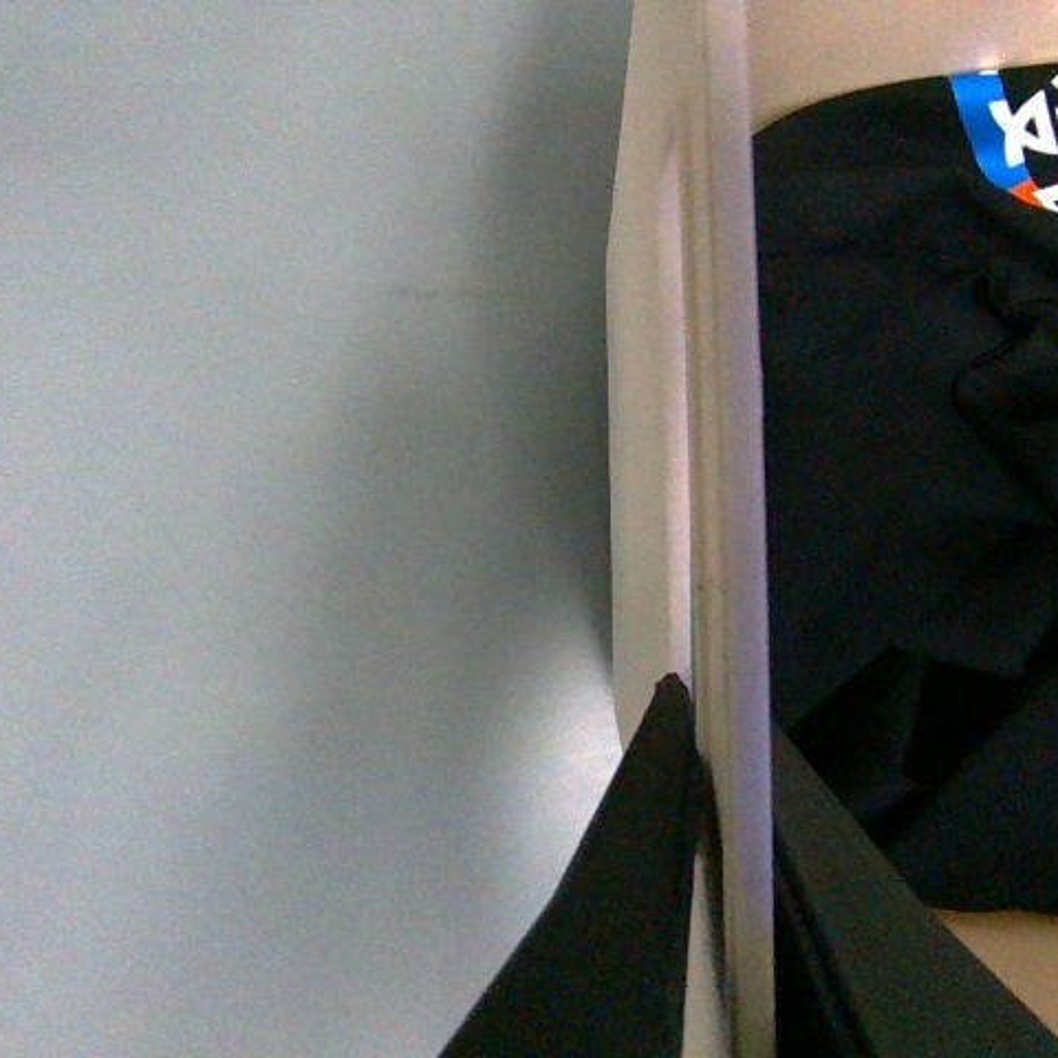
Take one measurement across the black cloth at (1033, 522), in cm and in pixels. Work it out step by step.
Actual size ≈ 21.7 cm
Edge pixels: (1033, 69), (1033, 909)
Size in the image = 909 − 69 = 840 px
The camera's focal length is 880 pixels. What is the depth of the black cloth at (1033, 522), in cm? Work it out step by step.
Distance from the camera = focal length × actual size / size in the image = 880 × 21.7 / 840 = 22.7 cm
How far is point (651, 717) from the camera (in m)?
0.090
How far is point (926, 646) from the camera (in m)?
0.231
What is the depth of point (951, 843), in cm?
22.1
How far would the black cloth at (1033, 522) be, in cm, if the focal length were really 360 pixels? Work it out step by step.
Distance from the camera = focal length × actual size / size in the image = 360 × 21.7 / 840 = 9.3 cm
